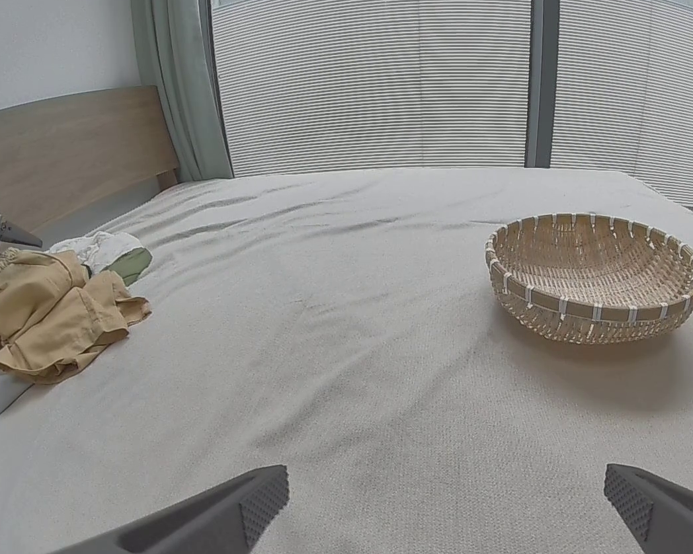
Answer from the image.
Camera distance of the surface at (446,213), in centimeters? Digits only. 73.0
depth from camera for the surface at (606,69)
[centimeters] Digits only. 94.7
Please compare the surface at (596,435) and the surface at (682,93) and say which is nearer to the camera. surface at (596,435)
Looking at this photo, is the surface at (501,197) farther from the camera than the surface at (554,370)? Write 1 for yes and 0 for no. 1
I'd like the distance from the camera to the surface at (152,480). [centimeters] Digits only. 27.1
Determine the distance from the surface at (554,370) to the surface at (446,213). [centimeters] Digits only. 50.7
